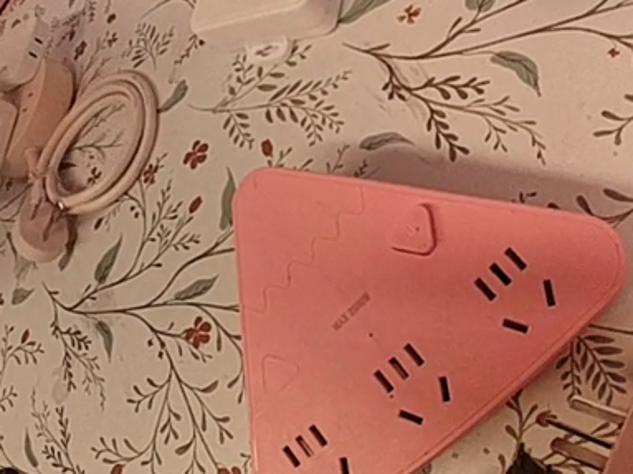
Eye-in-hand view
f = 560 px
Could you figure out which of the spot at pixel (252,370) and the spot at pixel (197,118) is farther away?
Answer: the spot at pixel (197,118)
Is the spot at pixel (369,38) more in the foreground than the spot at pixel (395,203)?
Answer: nope
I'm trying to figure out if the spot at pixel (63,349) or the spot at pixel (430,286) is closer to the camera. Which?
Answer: the spot at pixel (430,286)
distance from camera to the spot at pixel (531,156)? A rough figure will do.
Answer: 0.20m
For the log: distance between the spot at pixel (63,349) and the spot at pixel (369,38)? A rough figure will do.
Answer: 0.25m
